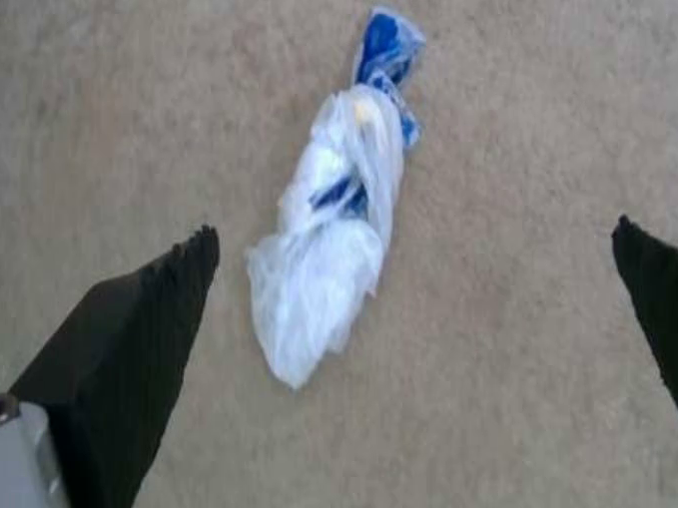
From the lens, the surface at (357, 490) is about 29.5 centimetres away.
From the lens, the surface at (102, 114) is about 35.4 centimetres away.
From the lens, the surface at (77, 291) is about 33.1 centimetres away.
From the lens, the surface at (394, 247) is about 32.2 centimetres away.
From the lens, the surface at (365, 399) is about 30.5 centimetres away.
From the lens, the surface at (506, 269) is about 31.4 centimetres away.
